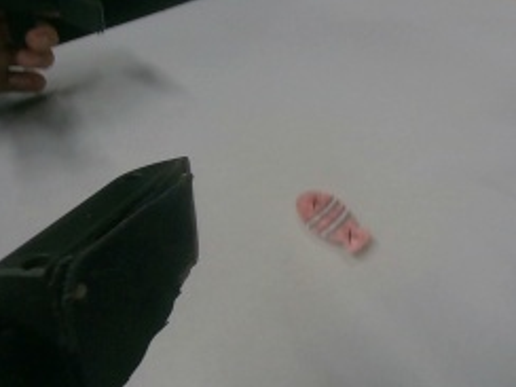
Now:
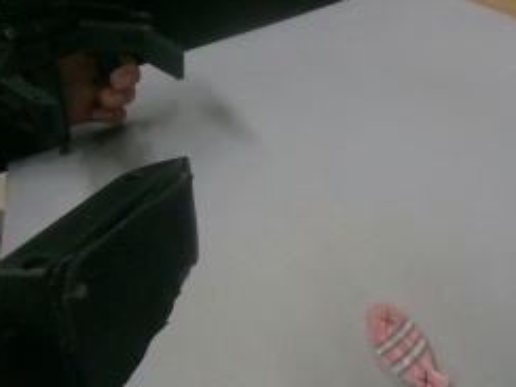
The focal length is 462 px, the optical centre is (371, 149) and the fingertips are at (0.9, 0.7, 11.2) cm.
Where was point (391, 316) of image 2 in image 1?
[318, 198]
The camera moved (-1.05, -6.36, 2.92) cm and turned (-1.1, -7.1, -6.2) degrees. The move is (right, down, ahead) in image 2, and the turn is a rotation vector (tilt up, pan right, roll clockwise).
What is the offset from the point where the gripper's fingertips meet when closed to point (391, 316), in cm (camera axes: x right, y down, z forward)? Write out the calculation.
In image 1: (318, 198)
Lens distortion: small
Corrected for the turn = (318, 198) rotated by (1.1, 7.1, 6.2) degrees = (371, 186)
Shift in y = 186 − 316 = -130 px
Pixels from centre = 186 − 149 = 37 px
Depth = (focal length × move down − pixels from centre × move ahead) ÷ shift = (462 × (-6.36) − 37 × 2.92) ÷ (-130) = (-2938.32 − 108.04) ÷ (-130) = -3046.36 ÷ (-130) = 23.4 cm
Right of the camera = (x − centre x) × depth ÷ focal length = (391 − 371) × 23.4 ÷ 462 = 1.0 cm
Down from the camera = (y − centre y) × depth ÷ focal length = (316 − 149) × 23.4 ÷ 462 = 8.5 cm
Offset = (right, down, depth) − fingertips = (1.0, 8.5, 23.4) − (0.9, 0.7, 11.2) = (0.1, 7.8, 12.2) cm
Is that point where the fingertips would close? no
